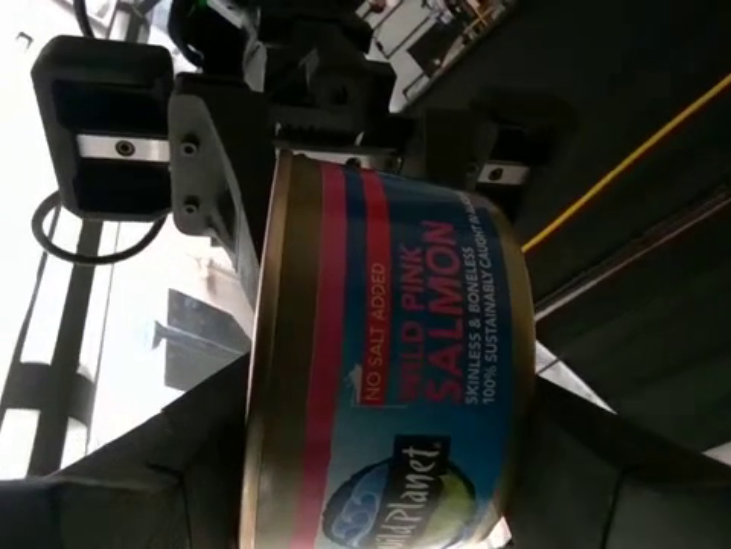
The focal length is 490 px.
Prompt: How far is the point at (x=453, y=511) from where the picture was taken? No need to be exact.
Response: roughly 3in

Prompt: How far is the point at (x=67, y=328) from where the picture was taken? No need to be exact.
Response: roughly 47in

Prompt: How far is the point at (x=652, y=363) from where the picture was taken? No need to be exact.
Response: roughly 50in

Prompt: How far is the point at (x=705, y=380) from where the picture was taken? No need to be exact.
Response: roughly 44in

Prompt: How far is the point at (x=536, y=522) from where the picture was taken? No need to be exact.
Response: roughly 3in

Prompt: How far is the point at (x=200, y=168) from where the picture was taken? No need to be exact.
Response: roughly 6in

